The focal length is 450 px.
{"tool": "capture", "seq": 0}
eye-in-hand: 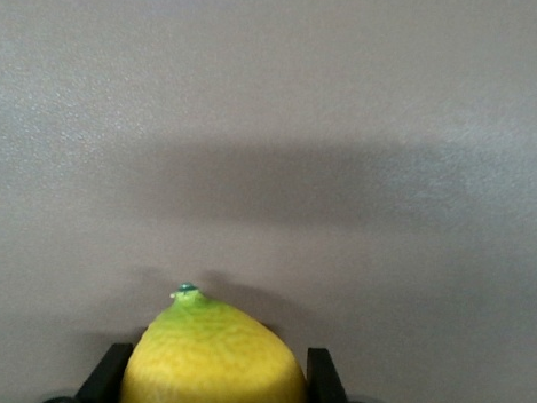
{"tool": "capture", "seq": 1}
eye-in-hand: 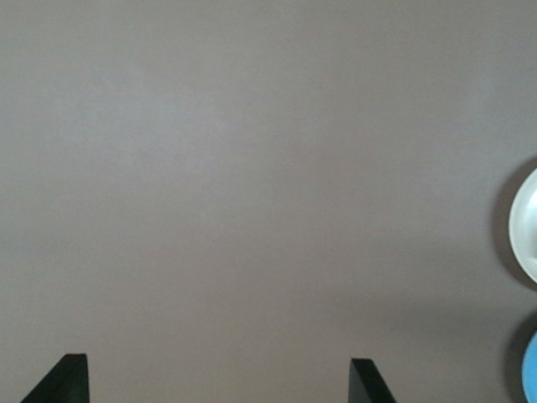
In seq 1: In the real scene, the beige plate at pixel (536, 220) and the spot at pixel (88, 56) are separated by 648mm, point to point.
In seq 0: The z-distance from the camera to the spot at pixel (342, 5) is 155mm.
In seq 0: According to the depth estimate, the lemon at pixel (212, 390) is 118mm from the camera.
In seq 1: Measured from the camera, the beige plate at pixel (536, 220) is 594mm away.
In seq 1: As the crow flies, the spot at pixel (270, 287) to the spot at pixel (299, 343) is 90mm.
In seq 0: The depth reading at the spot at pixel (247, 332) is 135mm.
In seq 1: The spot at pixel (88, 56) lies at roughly 620mm from the camera.
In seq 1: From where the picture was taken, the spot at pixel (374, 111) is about 606mm away.
